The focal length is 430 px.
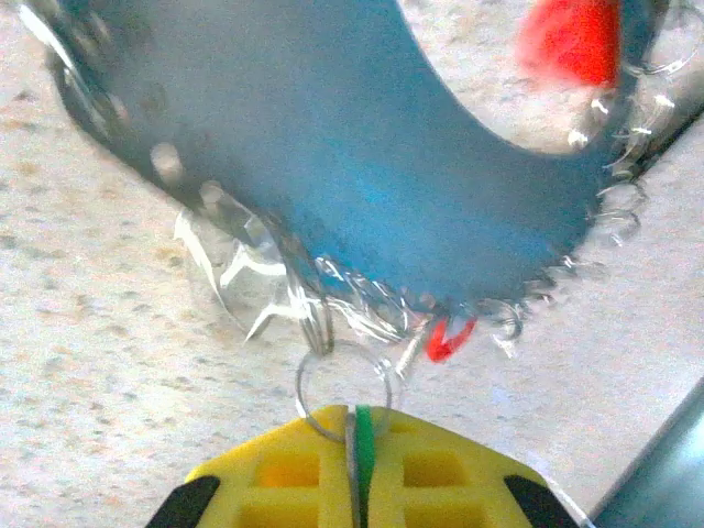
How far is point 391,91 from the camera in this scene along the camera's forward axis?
104mm

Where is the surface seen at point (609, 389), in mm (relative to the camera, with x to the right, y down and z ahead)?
(162, 77, 270)

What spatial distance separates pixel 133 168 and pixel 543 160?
11.9cm

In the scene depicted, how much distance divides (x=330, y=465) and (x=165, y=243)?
6.2 centimetres

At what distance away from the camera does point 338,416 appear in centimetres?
8.4

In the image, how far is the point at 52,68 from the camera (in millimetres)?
73

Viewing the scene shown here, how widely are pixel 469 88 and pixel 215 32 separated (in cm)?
6.5

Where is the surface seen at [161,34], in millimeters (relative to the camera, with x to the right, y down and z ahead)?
(-35, -43, 77)

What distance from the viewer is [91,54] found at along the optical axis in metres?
0.07

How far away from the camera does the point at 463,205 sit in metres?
0.13

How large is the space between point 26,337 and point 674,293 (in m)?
0.29

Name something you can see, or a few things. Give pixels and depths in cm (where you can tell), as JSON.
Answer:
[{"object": "keyring", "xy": [352, 297]}, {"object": "small round wire ring", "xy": [299, 385]}, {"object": "green-headed key", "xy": [362, 431], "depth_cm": 7.7}, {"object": "small red-headed key", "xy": [446, 339], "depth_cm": 16.4}]

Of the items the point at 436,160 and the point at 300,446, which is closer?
the point at 300,446

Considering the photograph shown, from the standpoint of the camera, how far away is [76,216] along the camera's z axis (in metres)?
0.09

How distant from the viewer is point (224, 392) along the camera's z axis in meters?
0.13

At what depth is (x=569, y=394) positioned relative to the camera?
24.4 cm
